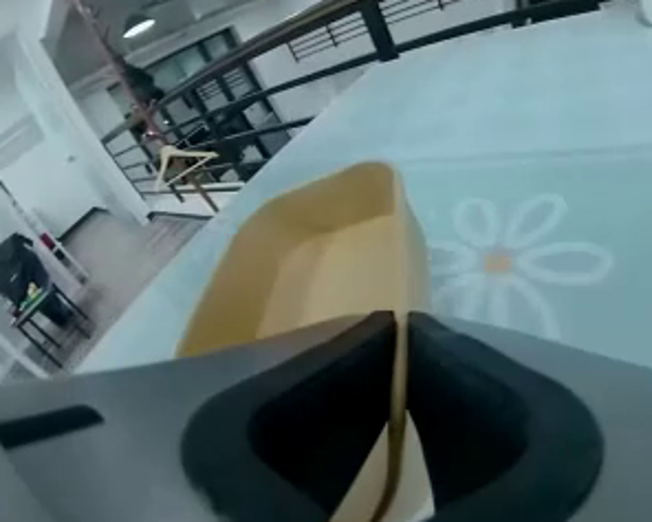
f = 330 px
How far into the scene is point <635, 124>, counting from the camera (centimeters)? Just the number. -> 21.8
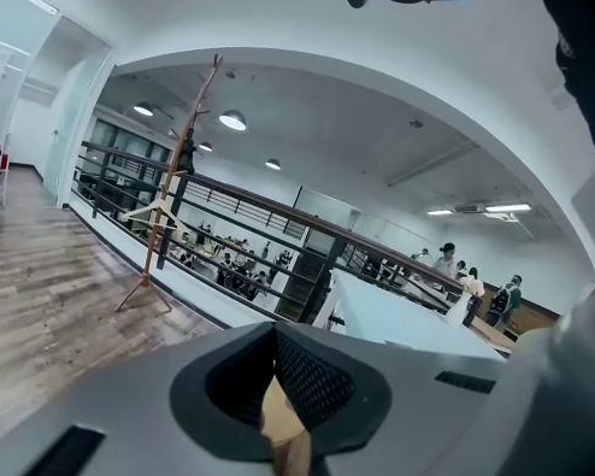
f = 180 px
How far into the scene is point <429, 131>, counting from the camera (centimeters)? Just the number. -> 298.4
